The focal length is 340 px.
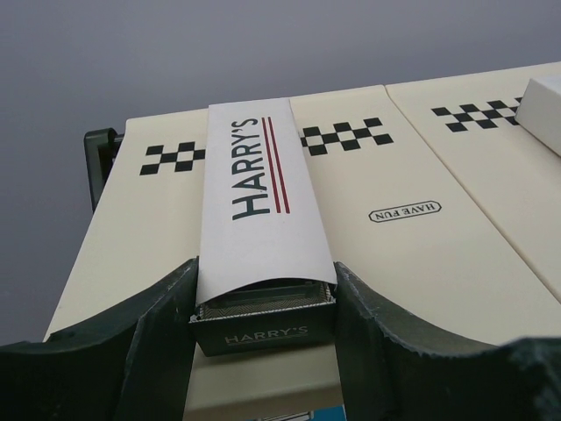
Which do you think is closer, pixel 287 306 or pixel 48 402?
pixel 48 402

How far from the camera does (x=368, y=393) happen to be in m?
0.083

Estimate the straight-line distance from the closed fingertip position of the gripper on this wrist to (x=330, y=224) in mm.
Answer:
59

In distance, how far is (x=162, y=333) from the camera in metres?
0.093

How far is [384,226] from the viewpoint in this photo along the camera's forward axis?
189 mm

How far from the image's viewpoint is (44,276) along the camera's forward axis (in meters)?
0.433

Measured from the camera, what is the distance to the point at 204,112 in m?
0.295

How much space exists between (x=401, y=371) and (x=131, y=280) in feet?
0.491

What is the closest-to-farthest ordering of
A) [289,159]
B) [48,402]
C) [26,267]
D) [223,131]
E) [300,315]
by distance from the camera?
[48,402]
[300,315]
[289,159]
[223,131]
[26,267]

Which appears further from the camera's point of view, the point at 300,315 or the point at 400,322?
the point at 300,315

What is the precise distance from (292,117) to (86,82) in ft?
0.713

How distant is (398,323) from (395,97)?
0.252 meters

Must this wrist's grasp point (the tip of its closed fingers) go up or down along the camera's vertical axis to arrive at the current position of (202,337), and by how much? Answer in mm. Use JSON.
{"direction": "down", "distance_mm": 20}

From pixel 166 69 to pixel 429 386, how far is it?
337mm

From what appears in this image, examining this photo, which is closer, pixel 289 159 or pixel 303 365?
pixel 303 365

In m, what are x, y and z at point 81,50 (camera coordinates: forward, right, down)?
(0.292, -0.176, -0.141)

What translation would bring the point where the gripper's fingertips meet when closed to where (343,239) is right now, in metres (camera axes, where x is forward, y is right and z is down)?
(0.036, 0.039, -0.011)

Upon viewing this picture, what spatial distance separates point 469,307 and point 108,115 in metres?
0.340

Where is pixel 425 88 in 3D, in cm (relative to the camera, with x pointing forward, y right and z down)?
(29.9, 12.3, -11.0)

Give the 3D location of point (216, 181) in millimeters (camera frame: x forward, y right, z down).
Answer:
(166, -34, -15)

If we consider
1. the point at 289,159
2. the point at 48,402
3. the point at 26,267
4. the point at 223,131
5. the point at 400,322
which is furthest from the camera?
the point at 26,267

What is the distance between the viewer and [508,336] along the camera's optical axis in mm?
137

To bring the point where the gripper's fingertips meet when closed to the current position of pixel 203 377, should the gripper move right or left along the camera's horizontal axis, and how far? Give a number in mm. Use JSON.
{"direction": "left", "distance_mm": 24}

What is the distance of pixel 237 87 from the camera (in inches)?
13.39

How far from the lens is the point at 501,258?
16.6 cm

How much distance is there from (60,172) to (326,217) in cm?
29.9

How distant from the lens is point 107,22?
28.3 centimetres
